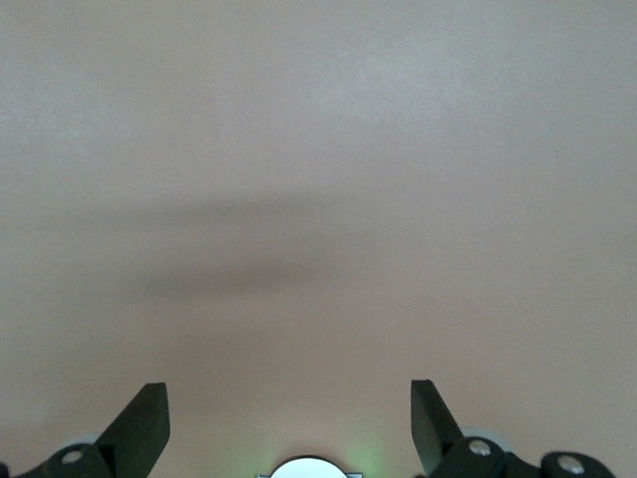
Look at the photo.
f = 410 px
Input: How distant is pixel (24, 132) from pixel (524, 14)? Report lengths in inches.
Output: 27.9 in
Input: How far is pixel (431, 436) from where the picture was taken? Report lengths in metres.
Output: 0.123 m
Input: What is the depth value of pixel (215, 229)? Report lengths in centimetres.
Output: 61.1 cm
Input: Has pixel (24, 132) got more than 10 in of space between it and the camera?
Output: yes
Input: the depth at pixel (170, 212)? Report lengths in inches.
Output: 23.9 in
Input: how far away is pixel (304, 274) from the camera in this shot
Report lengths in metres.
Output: 0.624 m
